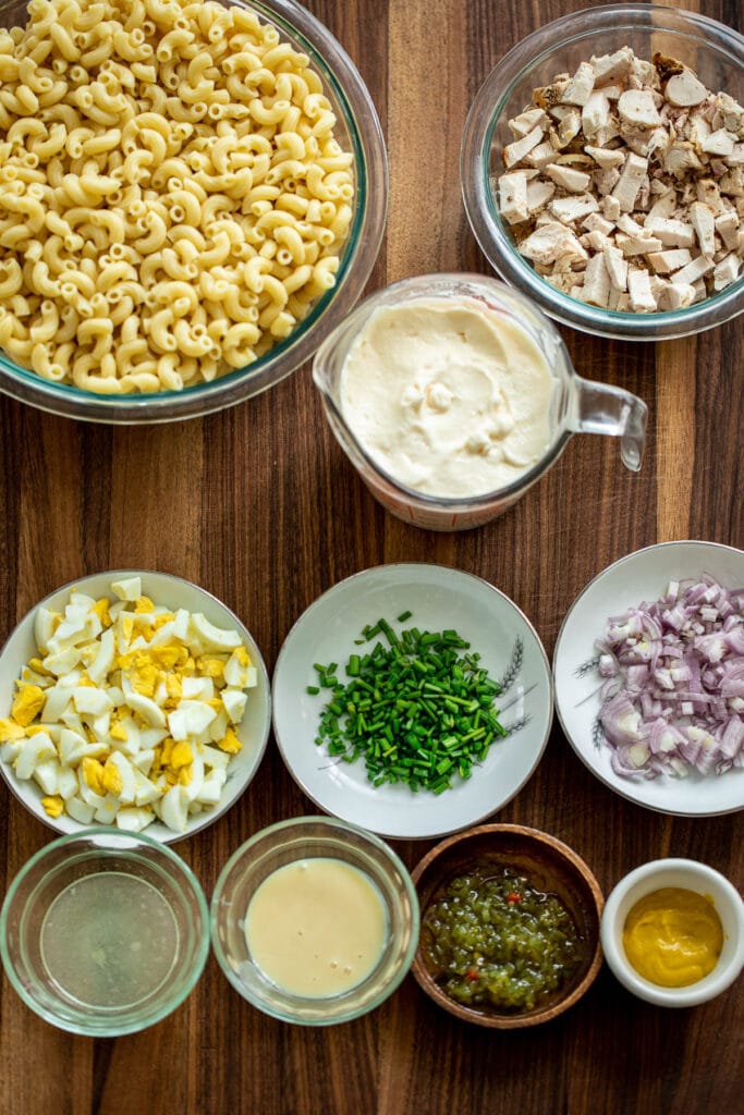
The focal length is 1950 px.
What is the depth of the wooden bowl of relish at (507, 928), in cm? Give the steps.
Endpoints: (507, 824), (507, 1031)
True span ≈ 9.8 cm
Span in pixels = 1031 - 824 = 207 px
Depth = focal length × true span / span in pixels = 1950 × 9.8 / 207 = 92.3 cm
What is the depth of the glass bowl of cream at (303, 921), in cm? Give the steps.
Endpoints: (314, 816), (314, 1026)
True span ≈ 9.8 cm
Span in pixels = 1026 - 816 = 210 px
Depth = focal length × true span / span in pixels = 1950 × 9.8 / 210 = 91.0 cm
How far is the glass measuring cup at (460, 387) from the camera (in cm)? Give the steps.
Endpoints: (322, 408), (647, 408)
True span ≈ 14.6 cm
Span in pixels = 647 - 322 = 325 px
Depth = focal length × true span / span in pixels = 1950 × 14.6 / 325 = 87.6 cm
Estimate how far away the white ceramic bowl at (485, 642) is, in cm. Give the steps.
Endpoints: (271, 701), (553, 701)
True span ≈ 13.5 cm
Span in pixels = 553 - 271 = 282 px
Depth = focal length × true span / span in pixels = 1950 × 13.5 / 282 = 93.4 cm
